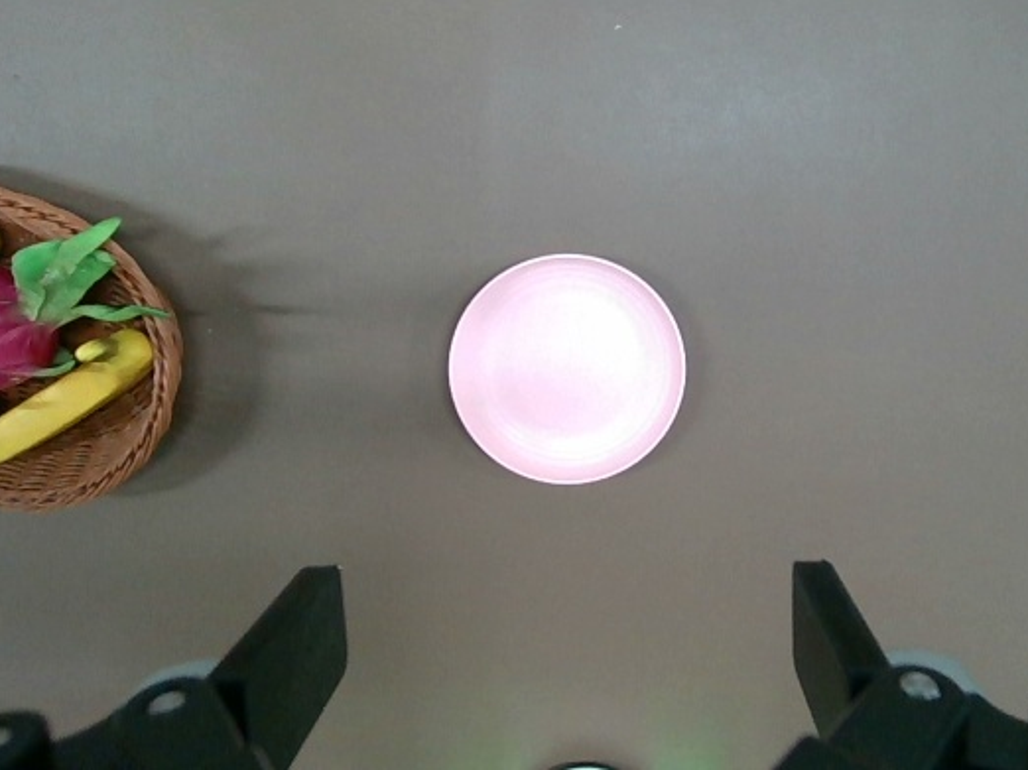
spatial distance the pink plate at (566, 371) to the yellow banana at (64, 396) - 38.6 centimeters
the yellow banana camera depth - 57.7 centimeters
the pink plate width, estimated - 19.9 centimeters
